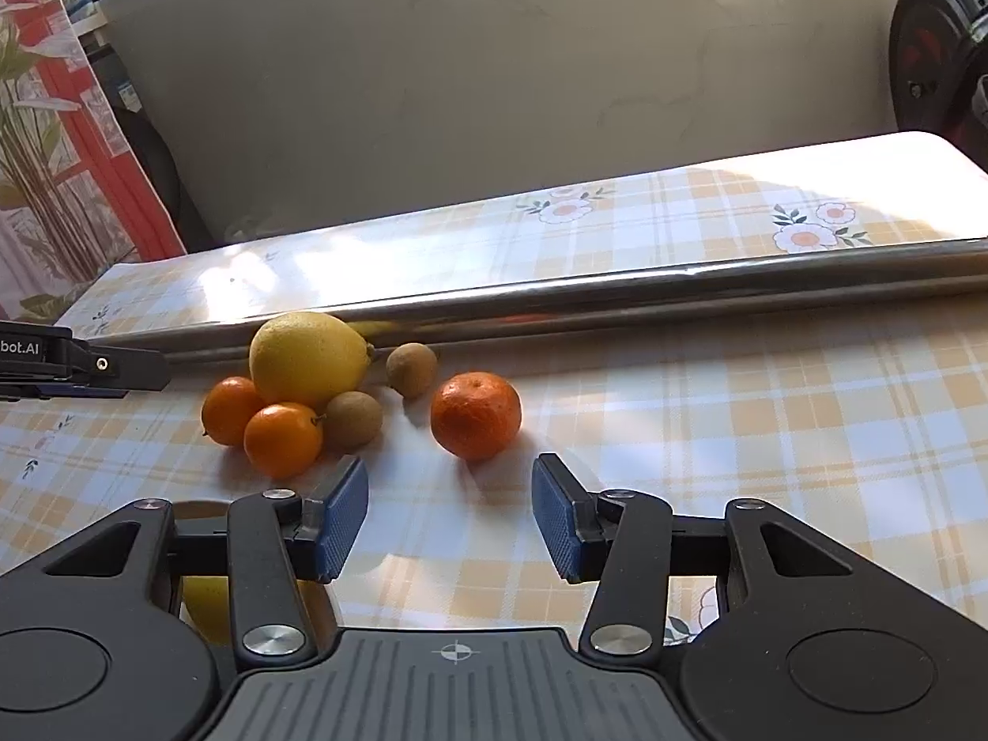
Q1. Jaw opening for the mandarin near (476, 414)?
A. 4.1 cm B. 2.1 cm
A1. A.

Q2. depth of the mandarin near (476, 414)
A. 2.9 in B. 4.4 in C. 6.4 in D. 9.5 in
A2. D.

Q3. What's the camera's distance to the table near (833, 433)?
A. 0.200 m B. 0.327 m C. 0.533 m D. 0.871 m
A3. A.

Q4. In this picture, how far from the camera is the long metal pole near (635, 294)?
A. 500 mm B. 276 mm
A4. B.

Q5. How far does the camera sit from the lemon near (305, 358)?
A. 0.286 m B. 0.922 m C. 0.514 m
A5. A.

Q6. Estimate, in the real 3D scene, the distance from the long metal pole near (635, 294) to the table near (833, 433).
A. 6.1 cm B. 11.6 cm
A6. B.

